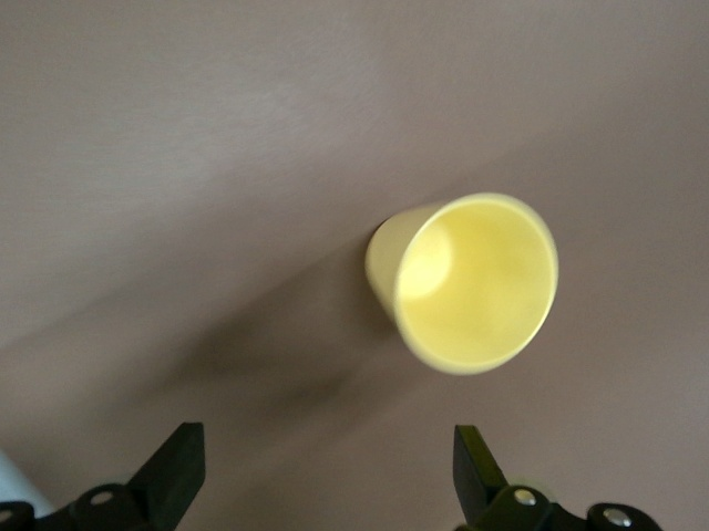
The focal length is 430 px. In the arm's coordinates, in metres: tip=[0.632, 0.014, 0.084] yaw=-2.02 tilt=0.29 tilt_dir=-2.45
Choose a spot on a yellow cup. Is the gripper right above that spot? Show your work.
Yellow cup: at (463, 270)
Where the gripper would land: (299, 346)
Offset right in the picture ≈ 0.095 m
Offset up in the picture ≈ 0.042 m
Picture right, in the arm's axes = (cos(yaw), sin(yaw)) = (cos(-2.02), sin(-2.02)) = (-0.434, -0.901)
Picture up, in the arm's axes = (-sin(yaw), cos(yaw)) = (0.901, -0.434)
Move = offset right × picture right + offset up × picture up = 0.095 × (-0.434, -0.901) + 0.042 × (0.901, -0.434) = (-0.003, -0.104) m
New position = tip + move = (0.632, 0.014) + (-0.003, -0.104) = (0.629, -0.090) m
Length of the move = √((-0.003)² + (-0.104)²) = 0.104 m
Lined up (within 0.02 m)? 0.104 ≥ 0.02, so no
